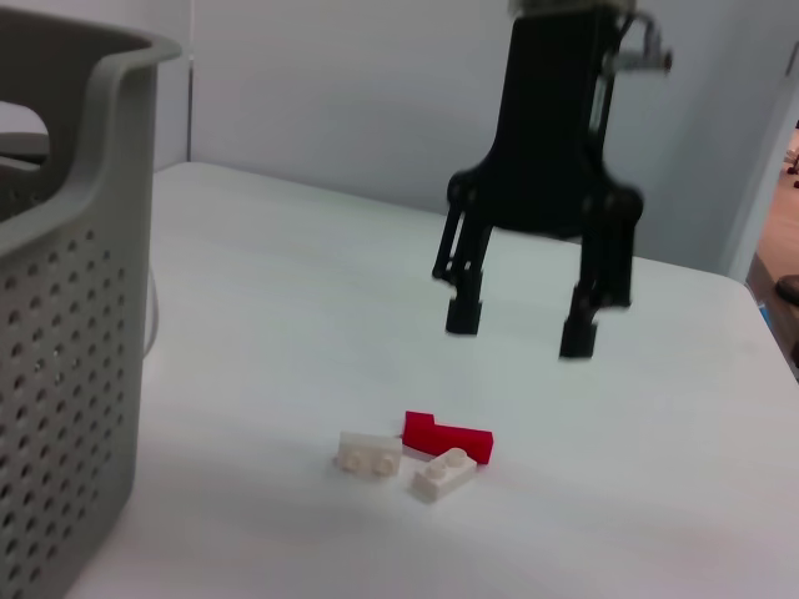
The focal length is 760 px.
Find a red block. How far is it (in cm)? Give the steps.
Location: (446, 437)
Edges: (403, 427), (491, 452)
Size in the image = sqrt((491 - 403)**2 + (452 - 427)**2) = 91 px
Physical size ~ 4.7 cm
Depth = focal length * physical size / size in the image = 760 * 4.7 / 91 = 39.3 cm
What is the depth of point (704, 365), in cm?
55.5
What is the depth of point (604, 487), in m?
0.401
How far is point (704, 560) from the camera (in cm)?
35.9
